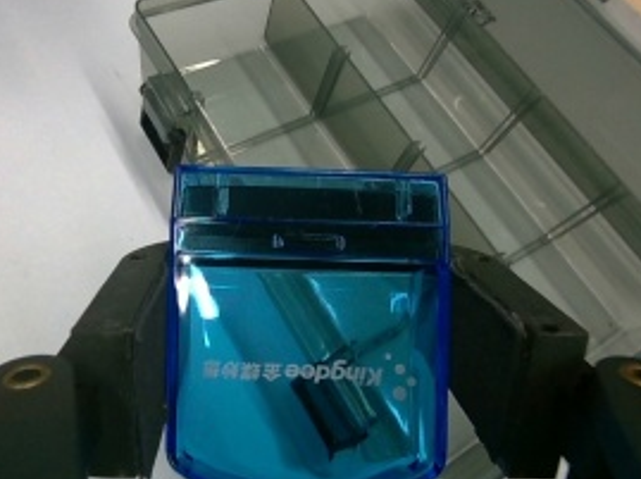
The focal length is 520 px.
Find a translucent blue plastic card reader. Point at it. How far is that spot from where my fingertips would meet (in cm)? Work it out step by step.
Where the fingertips would meet: pixel (302, 282), depth ≈ 11.2 cm
Translucent blue plastic card reader: pixel (308, 325), depth ≈ 8.4 cm
Ahead = object depth − fingertip depth = 8.4 − 11.2 = -2.8 cm
Right of the fingertips ≈ -0.1 cm
Down from the fingertips ≈ 0.5 cm
Distance = √(ahead² + right² + down²) = √((-2.8)² + (-0.1)² + 0.5²) = 2.8 cm
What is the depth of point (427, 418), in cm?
8.2
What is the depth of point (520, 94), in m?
0.211
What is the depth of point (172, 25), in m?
0.204
